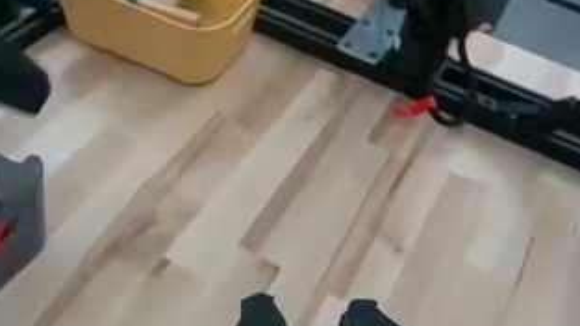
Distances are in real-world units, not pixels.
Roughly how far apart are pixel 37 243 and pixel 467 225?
376mm

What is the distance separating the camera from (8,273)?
0.437m

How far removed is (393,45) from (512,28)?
6.764 feet

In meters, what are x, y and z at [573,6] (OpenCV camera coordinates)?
(1.222, -0.670, 2.722)

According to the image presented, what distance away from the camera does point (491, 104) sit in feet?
2.166

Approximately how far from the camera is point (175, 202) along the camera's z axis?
524 millimetres

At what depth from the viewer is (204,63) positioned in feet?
2.013

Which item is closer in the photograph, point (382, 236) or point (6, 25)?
point (382, 236)

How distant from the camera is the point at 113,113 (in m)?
0.590

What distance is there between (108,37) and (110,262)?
26.6cm

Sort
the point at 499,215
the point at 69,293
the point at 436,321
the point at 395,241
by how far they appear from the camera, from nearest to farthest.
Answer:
the point at 69,293, the point at 436,321, the point at 395,241, the point at 499,215

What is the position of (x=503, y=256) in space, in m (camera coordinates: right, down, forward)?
(0.190, 0.084, 0.541)

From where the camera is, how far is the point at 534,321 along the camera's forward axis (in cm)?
49.7

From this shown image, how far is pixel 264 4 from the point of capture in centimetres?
74.5

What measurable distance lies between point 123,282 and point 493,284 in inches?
12.26

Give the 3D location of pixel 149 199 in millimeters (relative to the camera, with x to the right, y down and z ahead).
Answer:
(-124, 32, 523)

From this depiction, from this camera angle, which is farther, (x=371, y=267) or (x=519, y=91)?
(x=519, y=91)

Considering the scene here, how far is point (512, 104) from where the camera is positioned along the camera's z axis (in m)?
0.663

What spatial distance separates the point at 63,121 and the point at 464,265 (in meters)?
0.394

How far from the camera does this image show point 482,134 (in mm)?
656

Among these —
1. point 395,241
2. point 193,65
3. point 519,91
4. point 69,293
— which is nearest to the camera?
point 69,293

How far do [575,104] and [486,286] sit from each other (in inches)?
8.75
